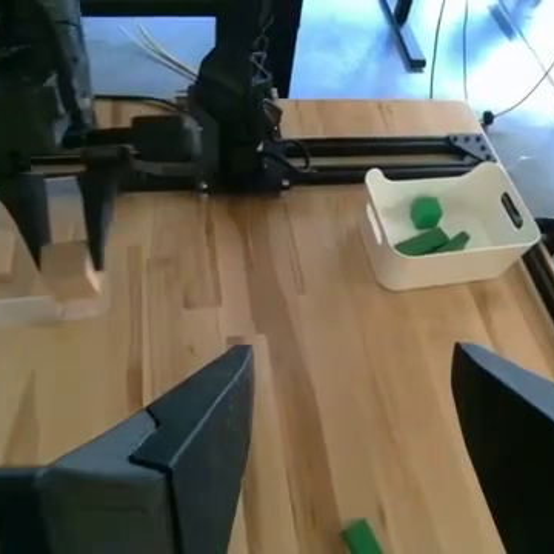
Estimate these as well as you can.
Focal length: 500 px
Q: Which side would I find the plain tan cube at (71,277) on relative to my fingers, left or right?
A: Looks like left.
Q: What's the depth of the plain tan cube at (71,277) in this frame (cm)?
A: Maybe 33.9 centimetres.
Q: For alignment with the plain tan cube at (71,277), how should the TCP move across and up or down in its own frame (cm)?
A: Move the gripper 17.5 centimetres left and 6.4 centimetres down.
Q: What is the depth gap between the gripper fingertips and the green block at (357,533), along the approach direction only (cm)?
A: Something like 24.6 centimetres.
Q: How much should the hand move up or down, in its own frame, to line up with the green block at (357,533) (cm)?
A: Looks like 32.1 centimetres down.
